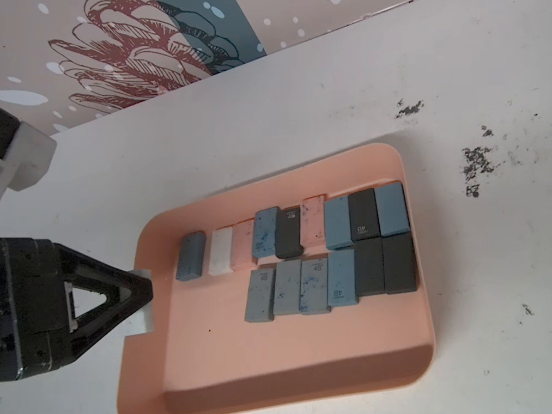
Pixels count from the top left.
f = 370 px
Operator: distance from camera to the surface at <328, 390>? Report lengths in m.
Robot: 0.278 meters
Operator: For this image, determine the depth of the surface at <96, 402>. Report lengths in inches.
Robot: 15.7 inches
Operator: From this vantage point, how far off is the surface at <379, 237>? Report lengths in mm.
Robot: 302 millimeters
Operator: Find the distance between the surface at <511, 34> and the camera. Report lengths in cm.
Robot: 33.2 centimeters
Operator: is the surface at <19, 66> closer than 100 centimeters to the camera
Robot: Yes
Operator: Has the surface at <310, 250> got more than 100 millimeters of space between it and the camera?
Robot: Yes
